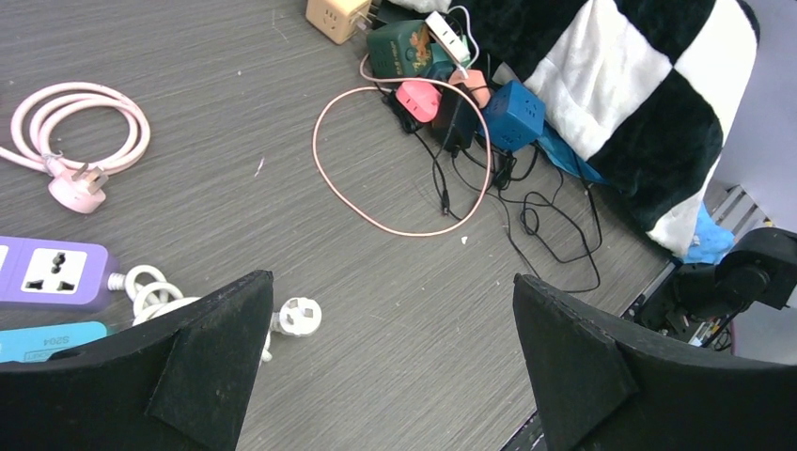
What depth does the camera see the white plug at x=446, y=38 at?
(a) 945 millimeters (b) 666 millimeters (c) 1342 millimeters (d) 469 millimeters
d

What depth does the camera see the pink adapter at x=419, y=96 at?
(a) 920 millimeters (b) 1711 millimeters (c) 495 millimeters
c

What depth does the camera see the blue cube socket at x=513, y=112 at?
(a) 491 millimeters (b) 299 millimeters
a

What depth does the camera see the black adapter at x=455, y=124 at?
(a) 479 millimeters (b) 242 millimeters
a

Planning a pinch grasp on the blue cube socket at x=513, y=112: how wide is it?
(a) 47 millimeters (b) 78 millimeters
b

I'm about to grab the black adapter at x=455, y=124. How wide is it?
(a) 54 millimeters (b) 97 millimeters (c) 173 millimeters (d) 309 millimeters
a

